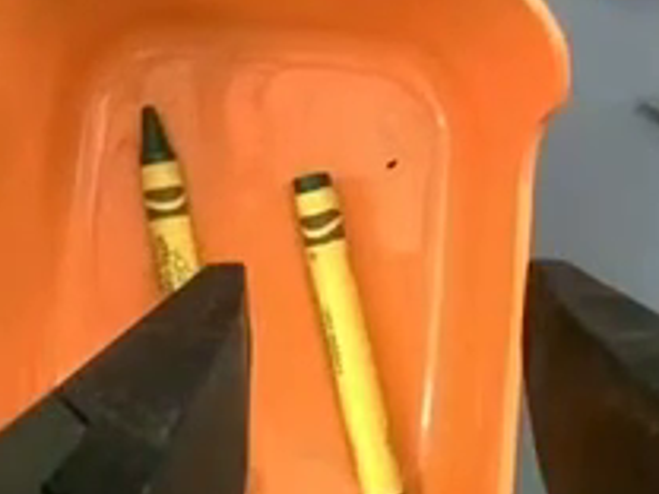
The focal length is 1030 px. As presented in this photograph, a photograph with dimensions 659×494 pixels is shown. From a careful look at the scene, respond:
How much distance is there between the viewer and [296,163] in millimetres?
223

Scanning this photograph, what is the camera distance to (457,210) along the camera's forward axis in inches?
8.69

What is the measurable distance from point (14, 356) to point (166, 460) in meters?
0.147

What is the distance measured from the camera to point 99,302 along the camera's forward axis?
0.223m

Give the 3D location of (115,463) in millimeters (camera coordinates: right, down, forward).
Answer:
(-14, 14, 67)

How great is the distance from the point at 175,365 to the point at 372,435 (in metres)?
0.142

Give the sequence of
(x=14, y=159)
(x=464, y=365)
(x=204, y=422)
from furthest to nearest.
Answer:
1. (x=464, y=365)
2. (x=14, y=159)
3. (x=204, y=422)

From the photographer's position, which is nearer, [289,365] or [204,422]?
[204,422]

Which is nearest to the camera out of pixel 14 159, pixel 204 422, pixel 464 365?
pixel 204 422

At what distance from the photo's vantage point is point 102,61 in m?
0.214

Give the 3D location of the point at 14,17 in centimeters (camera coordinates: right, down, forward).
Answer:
(-5.5, -4.0, 17.7)

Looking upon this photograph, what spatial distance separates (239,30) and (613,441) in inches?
5.83

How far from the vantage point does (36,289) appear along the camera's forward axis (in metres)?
0.213

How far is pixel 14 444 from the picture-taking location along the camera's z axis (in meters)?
0.070

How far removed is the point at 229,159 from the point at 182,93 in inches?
0.70

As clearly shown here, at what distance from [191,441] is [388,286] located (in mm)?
151

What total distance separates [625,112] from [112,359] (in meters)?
0.169

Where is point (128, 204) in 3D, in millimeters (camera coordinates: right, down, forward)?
(-43, -9, 222)

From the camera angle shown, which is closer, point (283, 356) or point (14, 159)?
point (14, 159)

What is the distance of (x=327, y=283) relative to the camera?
21.7 centimetres

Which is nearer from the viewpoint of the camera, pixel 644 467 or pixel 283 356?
pixel 644 467

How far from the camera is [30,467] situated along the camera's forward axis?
0.066 meters

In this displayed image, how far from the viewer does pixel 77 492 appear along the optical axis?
6.4 cm
